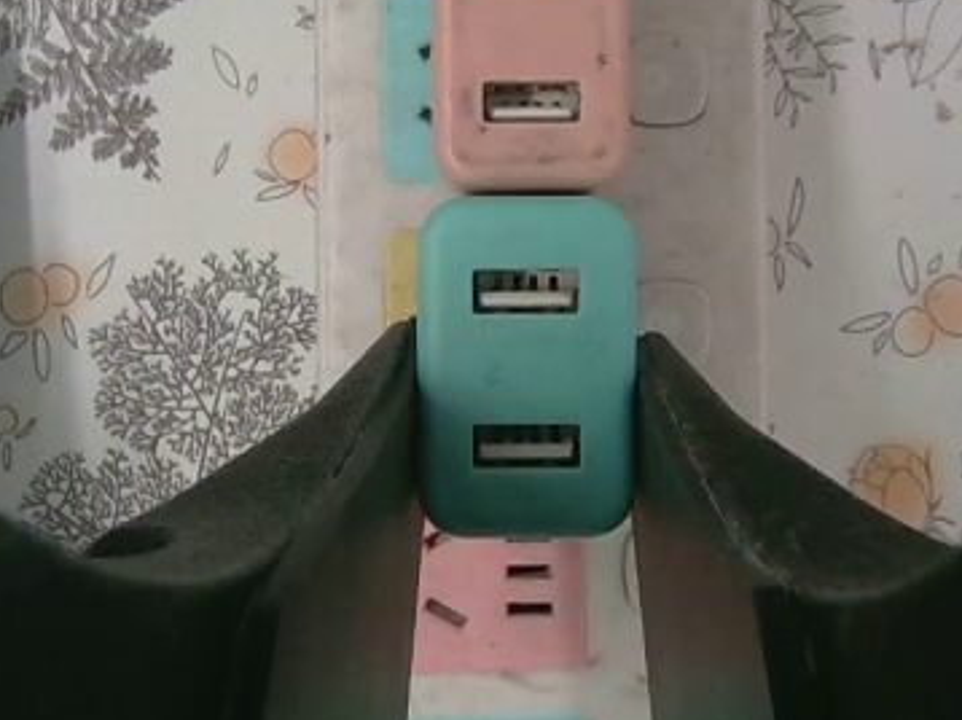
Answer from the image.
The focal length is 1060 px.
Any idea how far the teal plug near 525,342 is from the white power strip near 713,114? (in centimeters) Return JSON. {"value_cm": 7.1}
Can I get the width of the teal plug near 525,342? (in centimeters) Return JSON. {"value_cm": 2.6}
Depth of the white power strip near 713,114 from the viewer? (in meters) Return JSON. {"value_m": 0.182}
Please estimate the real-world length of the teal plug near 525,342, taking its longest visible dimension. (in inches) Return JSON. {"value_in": 1.6}
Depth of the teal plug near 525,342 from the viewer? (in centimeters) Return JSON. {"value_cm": 12.8}
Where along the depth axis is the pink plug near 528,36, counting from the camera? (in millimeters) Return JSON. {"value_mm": 133}
